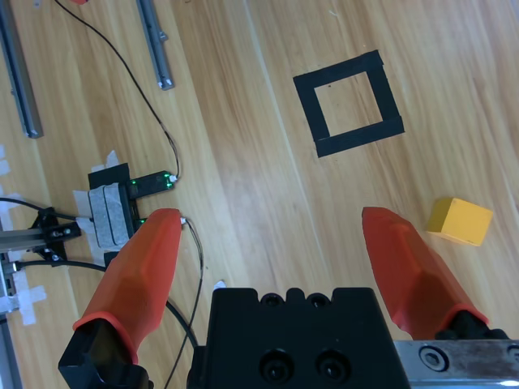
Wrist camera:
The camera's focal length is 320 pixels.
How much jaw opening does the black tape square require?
0.100m.

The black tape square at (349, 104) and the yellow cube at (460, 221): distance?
0.173m.

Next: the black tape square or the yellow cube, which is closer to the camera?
The yellow cube.

